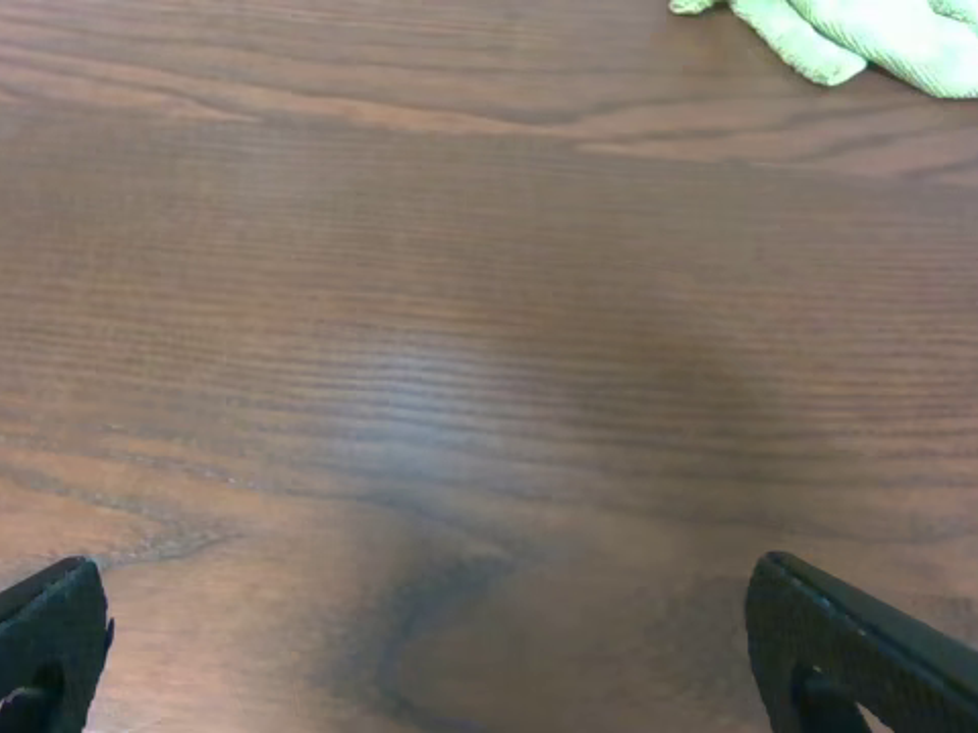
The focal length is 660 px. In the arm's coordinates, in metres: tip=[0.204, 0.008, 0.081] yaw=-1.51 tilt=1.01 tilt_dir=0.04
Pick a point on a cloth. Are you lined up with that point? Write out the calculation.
Cloth: at (966, 49)
Spot straight below the gripper: (403, 690)
Gap right in the image ≈ 0.257 m
Gap up in the image ≈ 0.268 m
Image right, in the arm's axes = (cos(yaw), sin(yaw)) = (cos(-1.51), sin(-1.51)) = (0.061, -0.998)
Image up, in the arm's axes = (-sin(yaw), cos(yaw)) = (0.998, 0.061)
Move = gap right * image right + gap up * image up = 0.257 * (0.061, -0.998) + 0.268 * (0.998, 0.061) = (0.283, -0.240) m
New position = tip + move = (0.204, 0.008) + (0.283, -0.240) = (0.487, -0.232) m
Distance to move = sqrt(0.283^2 + (-0.240)^2) = 0.371 m
Lined up (within 0.02 m)? 0.371 >= 0.02, so no
